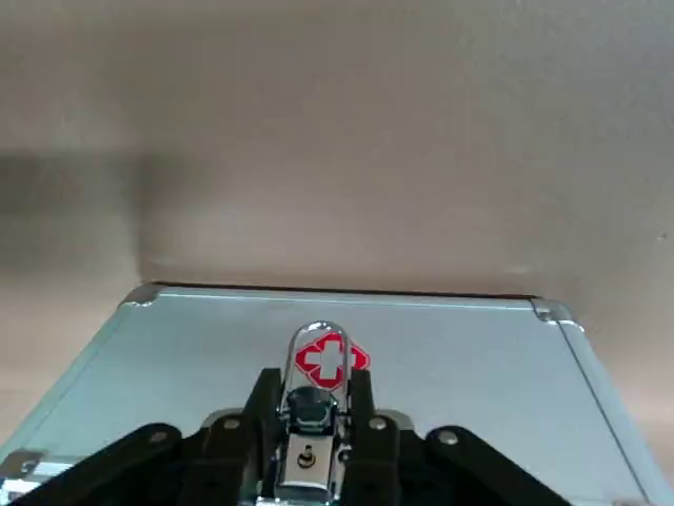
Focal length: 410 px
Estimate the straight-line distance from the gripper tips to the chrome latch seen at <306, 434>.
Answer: 18 mm
